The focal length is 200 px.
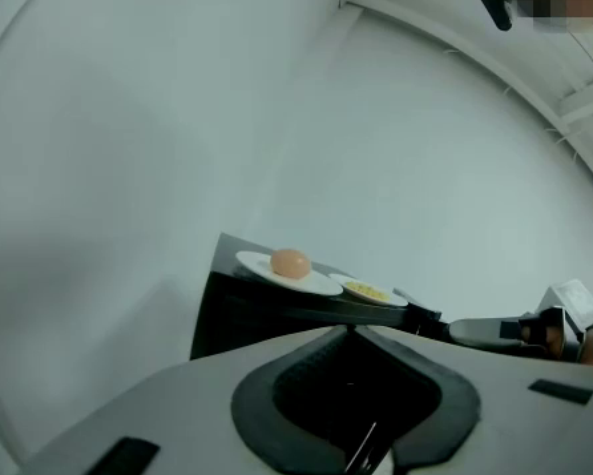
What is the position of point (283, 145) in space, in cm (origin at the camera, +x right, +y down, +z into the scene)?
(-7.6, -45.3, 95.8)

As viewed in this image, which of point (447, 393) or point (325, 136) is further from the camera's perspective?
point (325, 136)

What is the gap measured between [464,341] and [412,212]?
0.888 m

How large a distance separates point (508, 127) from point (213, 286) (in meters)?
1.852

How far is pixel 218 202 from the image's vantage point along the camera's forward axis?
849 mm

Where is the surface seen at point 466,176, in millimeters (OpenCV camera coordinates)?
(954, -356, 854)

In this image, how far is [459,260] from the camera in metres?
0.868

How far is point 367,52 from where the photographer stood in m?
0.907

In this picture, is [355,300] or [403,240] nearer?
[355,300]

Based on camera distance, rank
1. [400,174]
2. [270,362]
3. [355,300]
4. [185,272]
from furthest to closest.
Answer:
1. [400,174]
2. [185,272]
3. [355,300]
4. [270,362]

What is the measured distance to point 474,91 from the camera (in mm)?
825

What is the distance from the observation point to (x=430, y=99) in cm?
86.9

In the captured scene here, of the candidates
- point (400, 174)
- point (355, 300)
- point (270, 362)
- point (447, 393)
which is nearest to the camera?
point (447, 393)

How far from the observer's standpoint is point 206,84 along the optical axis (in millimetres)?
503

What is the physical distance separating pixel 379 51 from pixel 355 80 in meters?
0.333

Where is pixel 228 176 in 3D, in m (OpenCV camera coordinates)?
(-0.296, -0.254, 0.843)

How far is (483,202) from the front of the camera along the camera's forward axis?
0.843m

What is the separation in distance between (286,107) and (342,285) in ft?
3.207

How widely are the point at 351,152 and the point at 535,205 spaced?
1423 mm

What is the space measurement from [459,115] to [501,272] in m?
1.055

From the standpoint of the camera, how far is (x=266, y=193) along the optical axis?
96.3cm

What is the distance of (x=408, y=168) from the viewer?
893mm

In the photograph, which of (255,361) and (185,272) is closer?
(255,361)
